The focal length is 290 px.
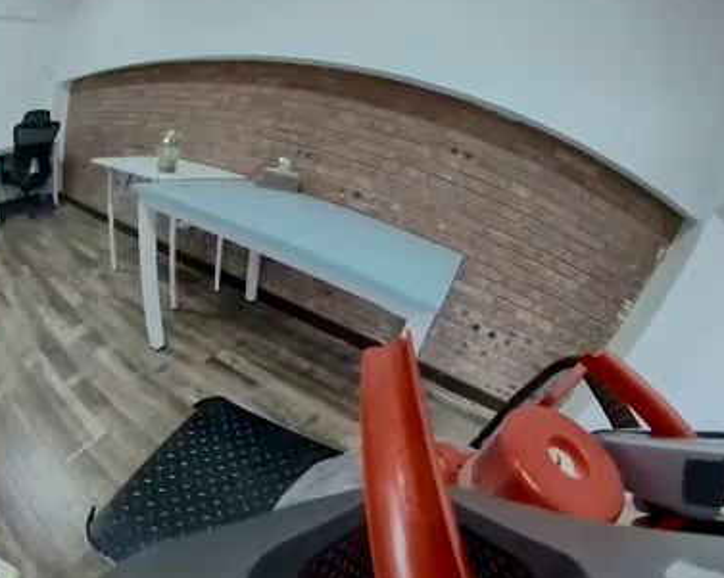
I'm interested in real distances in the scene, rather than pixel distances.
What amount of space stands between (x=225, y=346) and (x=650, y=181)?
2.063 metres

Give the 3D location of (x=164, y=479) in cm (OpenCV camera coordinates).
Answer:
(-54.8, 47.4, 59.8)

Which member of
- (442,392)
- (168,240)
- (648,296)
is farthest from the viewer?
(168,240)

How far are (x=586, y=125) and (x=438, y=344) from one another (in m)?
1.242

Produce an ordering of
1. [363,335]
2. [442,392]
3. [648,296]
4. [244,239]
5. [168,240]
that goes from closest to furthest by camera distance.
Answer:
[244,239] < [648,296] < [442,392] < [363,335] < [168,240]

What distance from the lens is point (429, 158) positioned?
50.82 inches

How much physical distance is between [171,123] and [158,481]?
87.22 inches

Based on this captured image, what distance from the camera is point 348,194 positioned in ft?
4.868

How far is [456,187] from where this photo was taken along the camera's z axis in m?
1.278

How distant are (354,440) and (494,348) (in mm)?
862

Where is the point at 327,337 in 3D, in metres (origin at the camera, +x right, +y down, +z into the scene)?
(-0.209, 0.282, 1.701)

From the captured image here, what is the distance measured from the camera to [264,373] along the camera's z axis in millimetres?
1296

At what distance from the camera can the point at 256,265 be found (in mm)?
1760

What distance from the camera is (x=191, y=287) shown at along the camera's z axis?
178.7 centimetres

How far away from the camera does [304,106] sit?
1.450 m

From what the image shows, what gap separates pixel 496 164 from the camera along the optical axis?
1183mm

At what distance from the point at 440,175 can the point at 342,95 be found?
645 mm

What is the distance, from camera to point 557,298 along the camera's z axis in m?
1.201

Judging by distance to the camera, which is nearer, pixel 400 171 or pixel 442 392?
pixel 400 171

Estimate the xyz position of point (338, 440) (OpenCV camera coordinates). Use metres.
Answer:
(-0.106, 0.606, 1.060)

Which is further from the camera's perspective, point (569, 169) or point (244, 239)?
point (569, 169)

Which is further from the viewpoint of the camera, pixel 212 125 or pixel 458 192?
pixel 212 125

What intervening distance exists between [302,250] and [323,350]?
0.935 m
